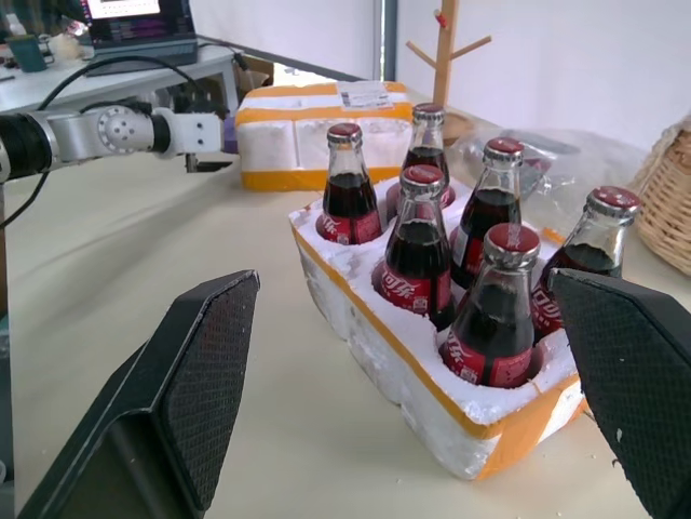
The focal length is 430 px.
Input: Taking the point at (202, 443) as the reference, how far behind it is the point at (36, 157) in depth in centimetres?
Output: 35.5
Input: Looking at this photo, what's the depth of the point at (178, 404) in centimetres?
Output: 6.1
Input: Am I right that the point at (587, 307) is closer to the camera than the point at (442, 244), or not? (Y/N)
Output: Y
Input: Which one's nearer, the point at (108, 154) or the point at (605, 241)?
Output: point at (605, 241)
